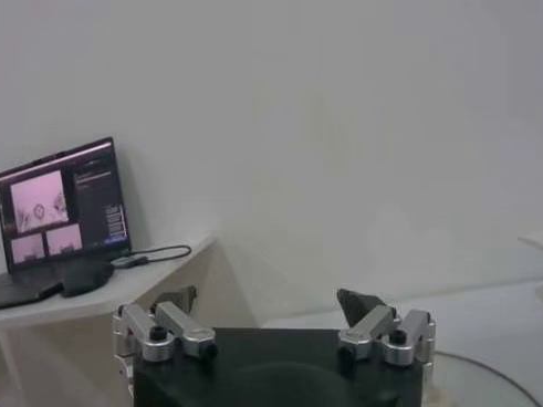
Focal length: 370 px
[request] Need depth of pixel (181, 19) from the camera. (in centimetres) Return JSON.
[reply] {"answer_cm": 76.4}
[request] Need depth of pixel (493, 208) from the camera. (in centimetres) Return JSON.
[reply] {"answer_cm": 66.0}
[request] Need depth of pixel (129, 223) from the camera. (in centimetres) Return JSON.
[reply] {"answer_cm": 84.5}
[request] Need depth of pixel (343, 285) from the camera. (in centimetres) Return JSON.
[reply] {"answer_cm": 73.3}
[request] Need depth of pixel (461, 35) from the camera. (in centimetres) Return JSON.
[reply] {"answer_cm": 64.4}
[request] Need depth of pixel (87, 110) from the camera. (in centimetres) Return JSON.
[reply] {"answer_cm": 84.5}
